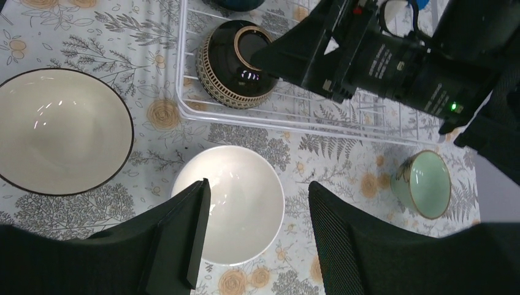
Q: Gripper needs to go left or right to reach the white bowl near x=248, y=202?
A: That's left.
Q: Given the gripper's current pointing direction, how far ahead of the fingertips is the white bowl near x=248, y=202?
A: 76 mm along the approach axis.
